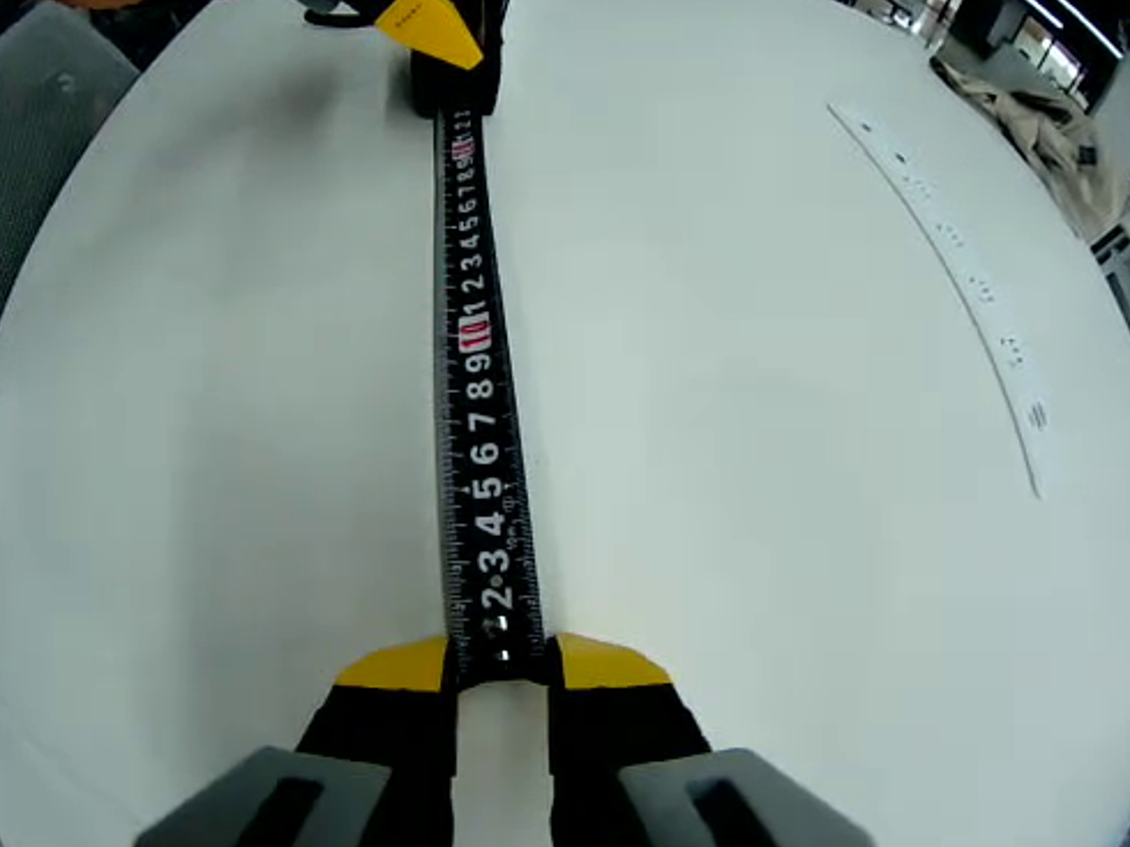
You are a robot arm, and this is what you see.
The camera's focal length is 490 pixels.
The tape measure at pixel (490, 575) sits 12 cm from the camera.
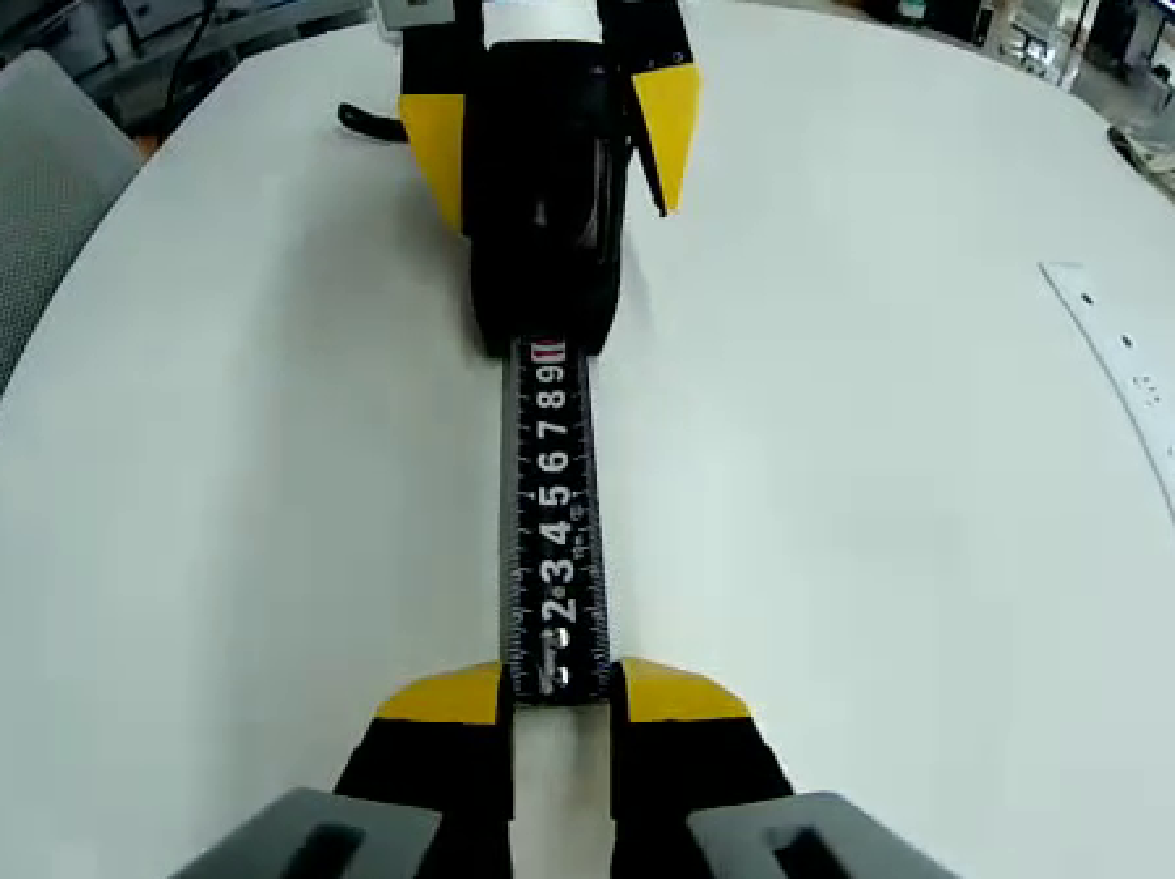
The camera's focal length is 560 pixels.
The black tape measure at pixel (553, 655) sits 11 cm from the camera.
